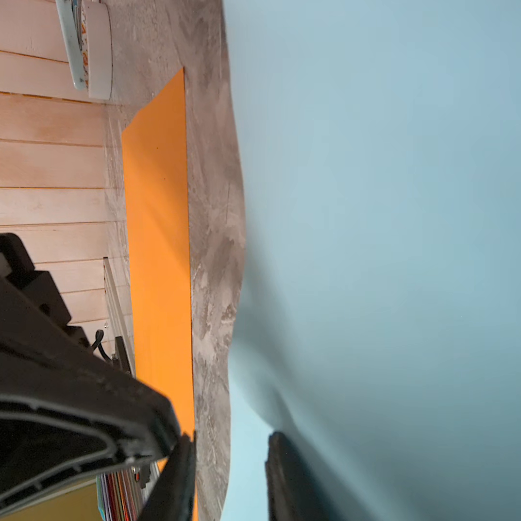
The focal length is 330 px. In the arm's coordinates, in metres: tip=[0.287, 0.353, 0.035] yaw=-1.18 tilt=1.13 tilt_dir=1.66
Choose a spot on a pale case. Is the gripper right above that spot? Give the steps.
Pale case: at (98, 46)
Where the gripper would land: (289, 434)
Error right in the picture: about -0.334 m
Error up in the picture: about 0.219 m
Picture right, in the arm's axes = (cos(yaw), sin(yaw)) = (cos(-1.18), sin(-1.18)) = (0.381, -0.925)
Picture up, in the arm's axes = (-sin(yaw), cos(yaw)) = (0.925, 0.381)
Move = error right * picture right + error up * picture up = -0.334 * (0.381, -0.925) + 0.219 * (0.925, 0.381) = (0.075, 0.392) m
New position = tip + move = (0.287, 0.353) + (0.075, 0.392) = (0.362, 0.745) m
Distance to move = sqrt(0.075^2 + 0.392^2) = 0.399 m
Lined up (within 0.02 m)? 0.399 >= 0.02, so no
